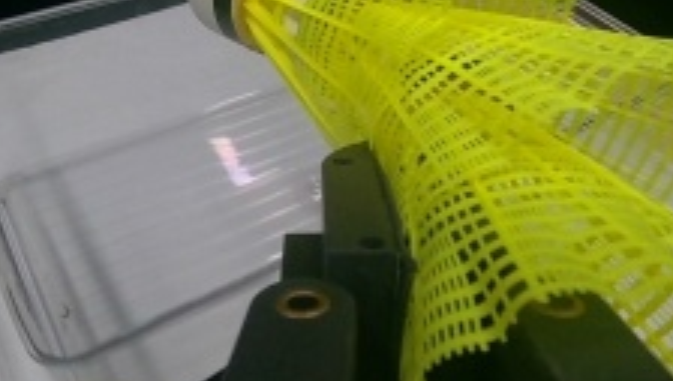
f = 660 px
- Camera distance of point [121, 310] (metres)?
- 0.256 m
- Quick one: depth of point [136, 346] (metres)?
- 0.246 m
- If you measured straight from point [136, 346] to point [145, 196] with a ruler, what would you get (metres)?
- 0.076 m
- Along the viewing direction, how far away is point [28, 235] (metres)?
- 0.276 m
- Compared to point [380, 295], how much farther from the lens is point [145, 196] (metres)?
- 0.218 m
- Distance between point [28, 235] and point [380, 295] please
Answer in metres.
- 0.240 m
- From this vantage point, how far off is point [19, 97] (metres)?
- 0.335 m
